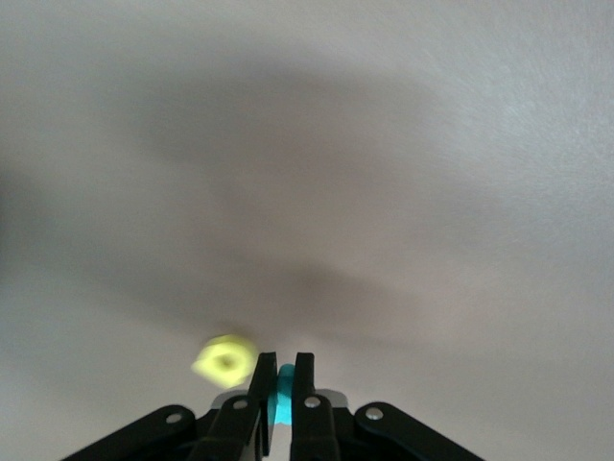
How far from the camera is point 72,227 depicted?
0.19 meters

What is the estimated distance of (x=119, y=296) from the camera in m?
0.20

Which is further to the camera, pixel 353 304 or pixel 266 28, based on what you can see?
pixel 353 304

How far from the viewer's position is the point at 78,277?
0.653ft

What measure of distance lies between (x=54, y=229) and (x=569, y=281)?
0.25 meters

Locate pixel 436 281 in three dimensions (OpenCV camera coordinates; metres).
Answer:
(0.058, 0.022, 0.171)

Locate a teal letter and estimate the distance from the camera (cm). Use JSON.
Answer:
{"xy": [283, 395], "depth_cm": 14.7}

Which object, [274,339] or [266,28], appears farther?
[274,339]

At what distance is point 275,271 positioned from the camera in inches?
7.12

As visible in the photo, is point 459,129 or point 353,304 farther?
point 353,304

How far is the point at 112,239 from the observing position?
7.38 inches

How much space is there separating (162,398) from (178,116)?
165mm

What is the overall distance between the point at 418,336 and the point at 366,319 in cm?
2.7

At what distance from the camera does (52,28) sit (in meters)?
0.15

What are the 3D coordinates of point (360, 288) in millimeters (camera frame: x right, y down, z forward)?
(24, 26, 178)

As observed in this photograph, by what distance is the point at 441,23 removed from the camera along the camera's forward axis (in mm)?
134

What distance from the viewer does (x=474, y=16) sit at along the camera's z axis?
13.2 centimetres

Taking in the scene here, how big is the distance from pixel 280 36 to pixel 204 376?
17.9 centimetres
